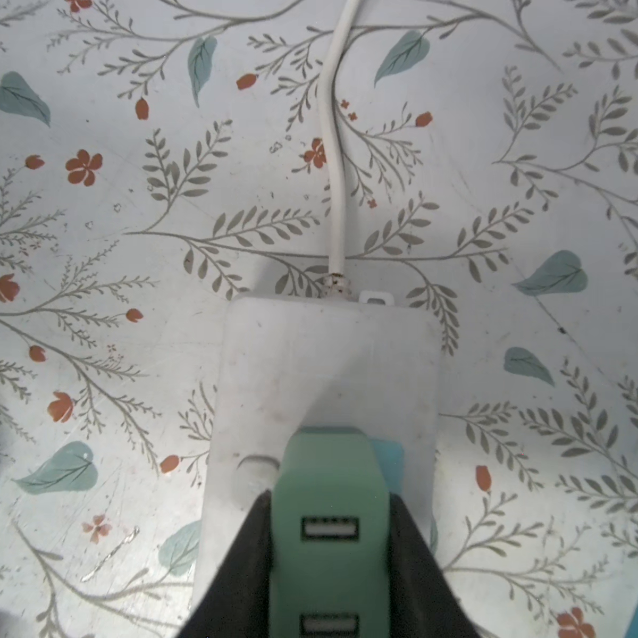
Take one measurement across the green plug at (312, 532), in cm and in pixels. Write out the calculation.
True size ≈ 2.6 cm
Edges: (268, 532), (389, 532)
Apparent size = 389 − 268 = 121 px
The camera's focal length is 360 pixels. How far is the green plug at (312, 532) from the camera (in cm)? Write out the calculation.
Depth = focal length × true size / apparent size = 360 × 2.6 / 121 = 7.7 cm
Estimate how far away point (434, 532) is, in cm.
14.7
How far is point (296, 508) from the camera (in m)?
0.077
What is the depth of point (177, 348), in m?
0.156
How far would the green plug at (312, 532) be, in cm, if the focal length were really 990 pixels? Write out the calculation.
Depth = focal length × true size / apparent size = 990 × 2.6 / 121 = 21.3 cm
